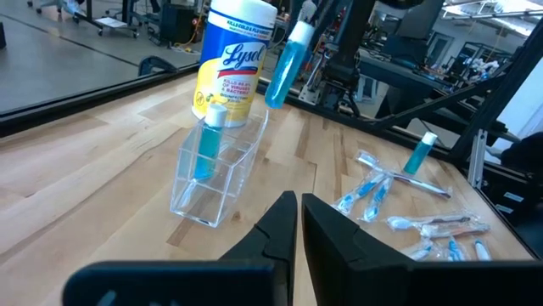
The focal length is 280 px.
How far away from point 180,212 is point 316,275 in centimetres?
24.4

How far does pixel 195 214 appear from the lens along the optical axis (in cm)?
30.1

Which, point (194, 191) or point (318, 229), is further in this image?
point (194, 191)

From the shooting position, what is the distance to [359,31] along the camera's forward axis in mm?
622

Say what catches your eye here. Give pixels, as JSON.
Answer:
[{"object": "toothbrushing station", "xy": [215, 170]}]

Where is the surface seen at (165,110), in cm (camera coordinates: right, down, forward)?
(-19.6, -8.3, 49.8)

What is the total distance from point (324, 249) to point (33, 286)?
23.2cm

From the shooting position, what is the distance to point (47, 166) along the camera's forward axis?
0.30m

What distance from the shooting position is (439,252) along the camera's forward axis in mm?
370

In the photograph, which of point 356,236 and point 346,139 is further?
point 346,139

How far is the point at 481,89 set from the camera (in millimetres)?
672

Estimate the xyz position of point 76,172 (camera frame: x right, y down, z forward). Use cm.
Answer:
(-21.9, 1.8, 30.3)

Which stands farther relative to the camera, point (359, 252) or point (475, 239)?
point (475, 239)

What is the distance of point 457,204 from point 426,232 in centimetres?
18.4

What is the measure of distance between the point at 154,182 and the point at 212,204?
7.5 cm

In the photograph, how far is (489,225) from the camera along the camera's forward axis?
481mm

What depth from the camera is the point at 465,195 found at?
0.58 meters

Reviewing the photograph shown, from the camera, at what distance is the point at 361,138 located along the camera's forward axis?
0.67 m
